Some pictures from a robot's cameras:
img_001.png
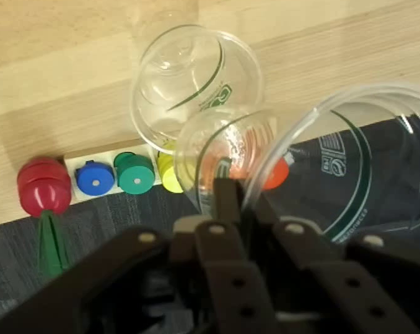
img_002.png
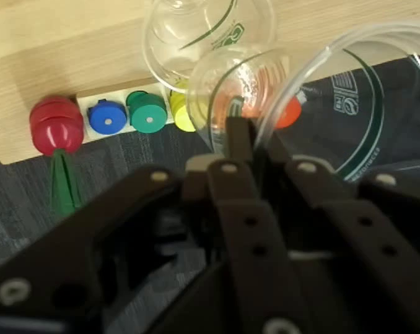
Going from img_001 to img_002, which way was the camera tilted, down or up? down
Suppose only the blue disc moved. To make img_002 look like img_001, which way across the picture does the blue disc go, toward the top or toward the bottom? toward the bottom
